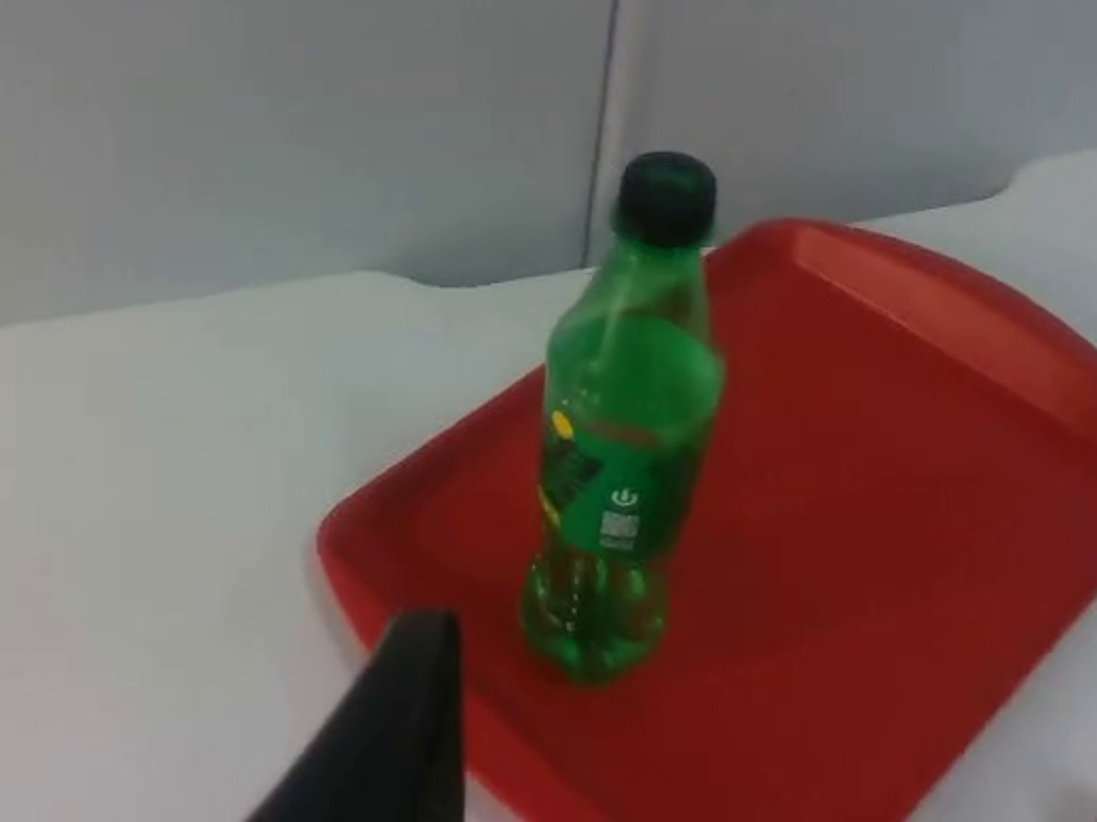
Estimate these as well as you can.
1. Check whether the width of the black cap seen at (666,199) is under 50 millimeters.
Yes
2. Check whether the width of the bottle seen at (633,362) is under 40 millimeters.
No
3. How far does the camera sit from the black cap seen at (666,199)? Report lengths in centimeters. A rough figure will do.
37 centimeters
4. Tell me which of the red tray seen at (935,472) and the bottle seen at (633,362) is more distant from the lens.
The red tray
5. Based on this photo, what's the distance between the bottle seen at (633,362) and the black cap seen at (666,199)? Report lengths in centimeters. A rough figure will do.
6 centimeters
